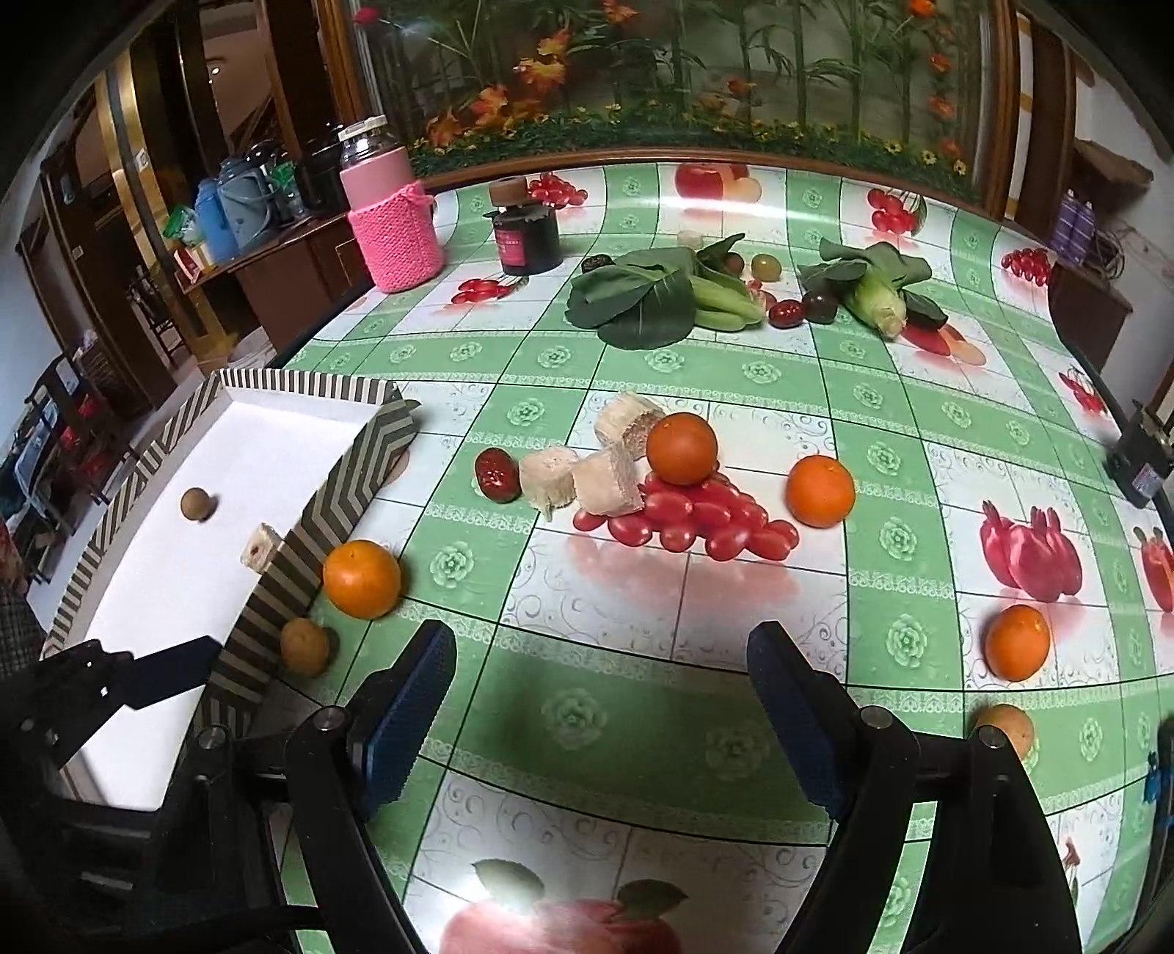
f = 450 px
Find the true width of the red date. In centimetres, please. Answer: 2.1 cm
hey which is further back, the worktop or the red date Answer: the worktop
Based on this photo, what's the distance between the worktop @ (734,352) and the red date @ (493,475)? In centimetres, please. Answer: 16.7 cm
